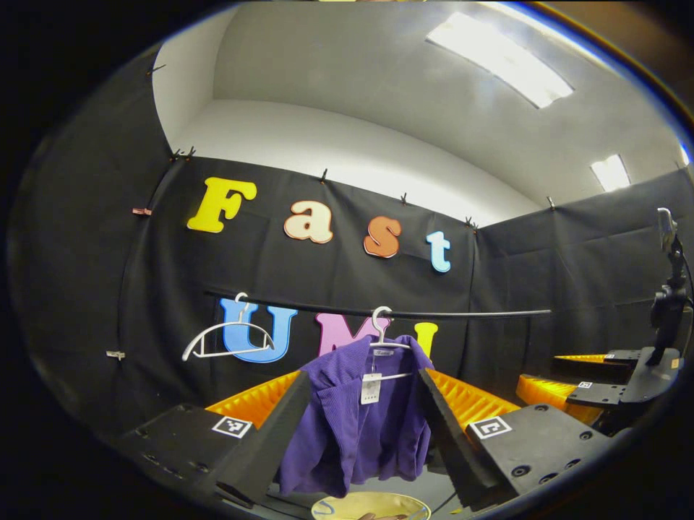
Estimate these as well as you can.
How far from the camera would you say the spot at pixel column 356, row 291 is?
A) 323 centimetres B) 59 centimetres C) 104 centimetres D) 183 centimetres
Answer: C
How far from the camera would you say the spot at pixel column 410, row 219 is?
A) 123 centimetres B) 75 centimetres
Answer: A
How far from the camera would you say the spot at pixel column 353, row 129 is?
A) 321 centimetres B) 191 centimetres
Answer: B
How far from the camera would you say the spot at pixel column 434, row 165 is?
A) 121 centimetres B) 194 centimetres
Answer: B
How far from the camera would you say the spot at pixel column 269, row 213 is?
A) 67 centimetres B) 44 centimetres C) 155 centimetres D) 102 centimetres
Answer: D
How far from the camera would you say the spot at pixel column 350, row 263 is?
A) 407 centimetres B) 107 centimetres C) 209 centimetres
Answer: B
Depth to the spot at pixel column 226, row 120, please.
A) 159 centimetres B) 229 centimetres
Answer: A
